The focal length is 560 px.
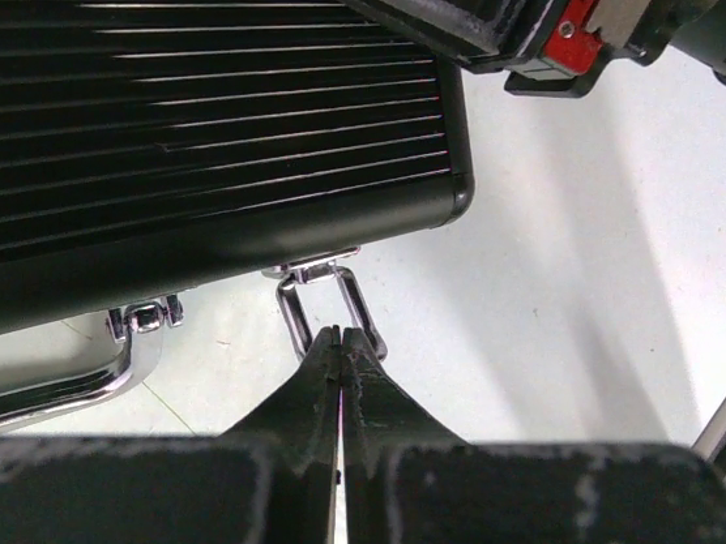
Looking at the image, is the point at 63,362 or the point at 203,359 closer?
the point at 63,362

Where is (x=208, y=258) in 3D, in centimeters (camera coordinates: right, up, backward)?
(-3.5, 0.3, -12.6)

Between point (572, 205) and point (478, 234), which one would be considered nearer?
point (478, 234)

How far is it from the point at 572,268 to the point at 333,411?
23.2 cm

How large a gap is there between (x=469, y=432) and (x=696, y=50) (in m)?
0.190

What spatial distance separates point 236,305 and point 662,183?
0.865 feet

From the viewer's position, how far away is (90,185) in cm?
11.0

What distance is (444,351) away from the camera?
24.9 centimetres

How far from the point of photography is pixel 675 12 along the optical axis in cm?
8.5

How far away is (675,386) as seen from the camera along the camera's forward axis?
35.5 centimetres

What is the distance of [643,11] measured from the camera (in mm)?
83

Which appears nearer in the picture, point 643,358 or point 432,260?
point 432,260

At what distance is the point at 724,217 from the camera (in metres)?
0.370

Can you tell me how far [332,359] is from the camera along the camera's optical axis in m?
0.117

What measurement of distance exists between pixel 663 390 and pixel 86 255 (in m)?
0.347

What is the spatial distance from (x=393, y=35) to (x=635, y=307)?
246mm

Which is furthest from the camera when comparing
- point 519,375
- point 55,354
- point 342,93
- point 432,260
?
point 519,375

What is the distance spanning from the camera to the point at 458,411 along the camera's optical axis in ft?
0.843

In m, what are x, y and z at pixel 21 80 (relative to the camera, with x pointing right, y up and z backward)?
(-0.064, 0.036, -0.102)

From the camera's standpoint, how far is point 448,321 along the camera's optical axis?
249 millimetres

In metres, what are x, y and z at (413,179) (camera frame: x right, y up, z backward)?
(0.014, 0.025, -0.153)

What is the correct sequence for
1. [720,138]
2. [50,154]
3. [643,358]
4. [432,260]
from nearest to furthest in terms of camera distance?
1. [50,154]
2. [432,260]
3. [643,358]
4. [720,138]

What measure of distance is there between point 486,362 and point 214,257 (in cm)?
17.0
